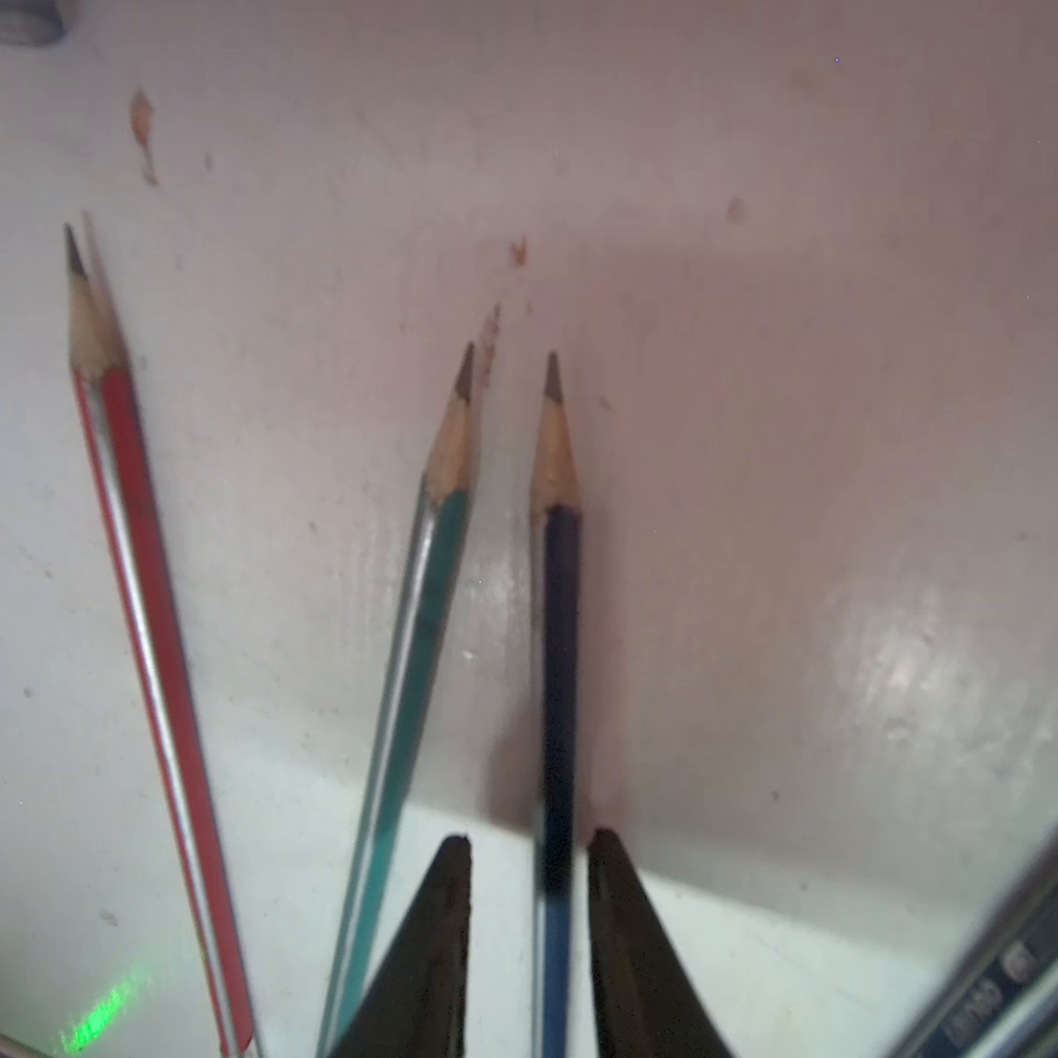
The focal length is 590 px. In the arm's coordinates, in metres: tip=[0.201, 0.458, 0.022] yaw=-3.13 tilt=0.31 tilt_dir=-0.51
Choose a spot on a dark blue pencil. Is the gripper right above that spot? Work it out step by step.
Dark blue pencil: pixel (559, 642)
Spot straight below the gripper: (547, 841)
Offset right in the picture ≈ 0.001 m
Offset up in the picture ≈ 0.036 m
Picture right, in the arm's axes = (cos(yaw), sin(yaw)) = (cos(-3.13), sin(-3.13)) = (-1.000, -0.012)
Picture up, in the arm's axes = (-sin(yaw), cos(yaw)) = (0.012, -1.000)
Move = offset right · picture right + offset up · picture up = 0.001 · (-1.000, -0.012) + 0.036 · (0.012, -1.000) = (-0.001, -0.036) m
Goal = tip + move = (0.201, 0.458) + (-0.001, -0.036) = (0.200, 0.422) m
Distance to move = √((-0.001)² + (-0.036)²) = 0.036 m
Lined up (within 0.02 m)? 0.036 ≥ 0.02, so no
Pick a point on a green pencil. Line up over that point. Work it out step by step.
Green pencil: pixel (422, 642)
Spot straight below the gripper: (547, 841)
Offset right in the picture ≈ -0.022 m
Offset up in the picture ≈ 0.031 m
Picture right, in the arm's axes = (cos(yaw), sin(yaw)) = (cos(-3.13), sin(-3.13)) = (-1.000, -0.012)
Picture up, in the arm's axes = (-sin(yaw), cos(yaw)) = (0.012, -1.000)
Move = offset right · picture right + offset up · picture up = -0.022 · (-1.000, -0.012) + 0.031 · (0.012, -1.000) = (0.022, -0.031) m
Goal = tip + move = (0.201, 0.458) + (0.022, -0.031) = (0.223, 0.427) m
Distance to move = √(0.022² + (-0.031)²) = 0.038 m
Lined up to begin with (within 0.02 m)? 0.038 ≥ 0.02, so no
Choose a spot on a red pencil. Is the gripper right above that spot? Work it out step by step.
Red pencil: pixel (146, 596)
Spot straight below the gripper: (547, 841)
Offset right in the picture ≈ -0.075 m
Offset up in the picture ≈ 0.033 m
Picture right, in the arm's axes = (cos(yaw), sin(yaw)) = (cos(-3.13), sin(-3.13)) = (-1.000, -0.012)
Picture up, in the arm's axes = (-sin(yaw), cos(yaw)) = (0.012, -1.000)
Move = offset right · picture right + offset up · picture up = -0.075 · (-1.000, -0.012) + 0.033 · (0.012, -1.000) = (0.075, -0.032) m
Goal = tip + move = (0.201, 0.458) + (0.075, -0.032) = (0.276, 0.426) m
Distance to move = √(0.075² + (-0.032)²) = 0.082 m
Lined up (within 0.02 m)? 0.082 ≥ 0.02, so no
